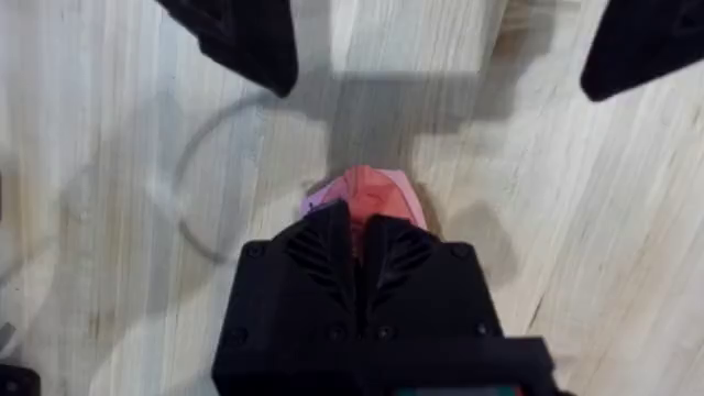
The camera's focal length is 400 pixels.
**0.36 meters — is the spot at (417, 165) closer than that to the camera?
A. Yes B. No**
A

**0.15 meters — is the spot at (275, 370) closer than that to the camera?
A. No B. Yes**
B

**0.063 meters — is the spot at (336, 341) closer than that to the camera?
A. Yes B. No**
B

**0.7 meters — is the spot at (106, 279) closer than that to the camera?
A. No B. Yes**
B

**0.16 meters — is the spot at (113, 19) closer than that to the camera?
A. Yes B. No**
B

